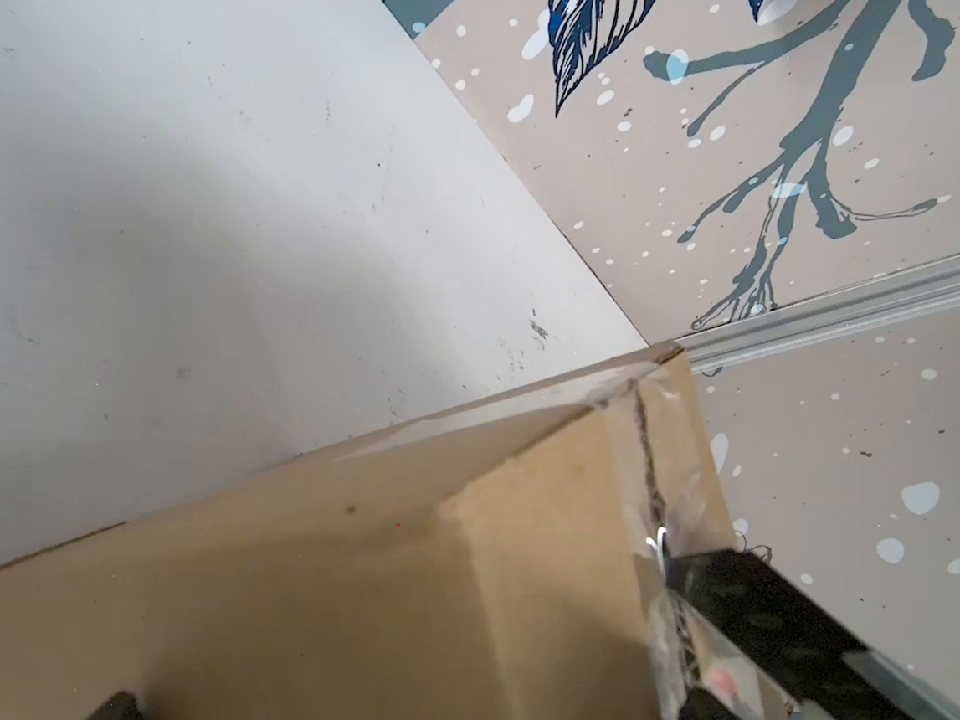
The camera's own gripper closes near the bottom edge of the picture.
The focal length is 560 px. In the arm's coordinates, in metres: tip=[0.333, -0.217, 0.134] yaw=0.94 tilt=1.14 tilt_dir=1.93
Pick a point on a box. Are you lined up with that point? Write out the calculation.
Box: pixel (371, 629)
Spot straight below the gripper: (399, 718)
Gap right in the image ≈ -0.030 m
Gap up in the image ≈ 0.012 m
Image right, in the arm's axes = (cos(yaw), sin(yaw)) = (cos(0.94), sin(0.94)) = (0.590, 0.808)
Image up, in the arm's axes = (-sin(yaw), cos(yaw)) = (-0.808, 0.590)
Move = gap right * image right + gap up * image up = -0.030 * (0.590, 0.808) + 0.012 * (-0.808, 0.590) = (-0.027, -0.017) m
Goal = tip + move = (0.333, -0.217) + (-0.027, -0.017) = (0.306, -0.234) m
Length of the move = sqrt((-0.027)^2 + (-0.017)^2) = 0.032 m
Lined up (within 0.02 m)? 0.032 >= 0.02, so no
